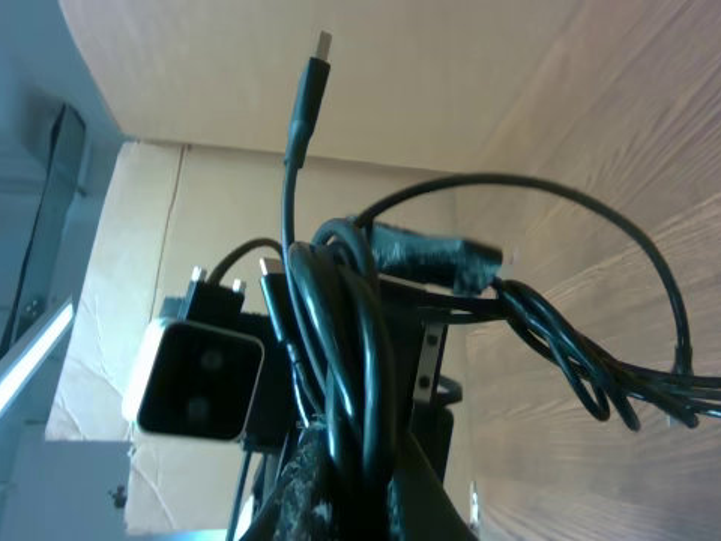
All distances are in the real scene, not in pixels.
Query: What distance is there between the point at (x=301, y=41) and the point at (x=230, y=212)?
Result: 17.3 inches
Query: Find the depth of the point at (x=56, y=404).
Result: 36.0 inches
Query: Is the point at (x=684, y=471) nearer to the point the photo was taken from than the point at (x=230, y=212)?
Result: yep
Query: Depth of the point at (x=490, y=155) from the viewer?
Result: 38.7 inches
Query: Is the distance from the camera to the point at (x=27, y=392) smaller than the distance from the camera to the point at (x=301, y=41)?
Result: nope
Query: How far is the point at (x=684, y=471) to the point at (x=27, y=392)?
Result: 158.4 inches
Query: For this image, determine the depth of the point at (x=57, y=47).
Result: 125.9 inches
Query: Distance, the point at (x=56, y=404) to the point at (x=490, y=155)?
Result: 37.7 inches
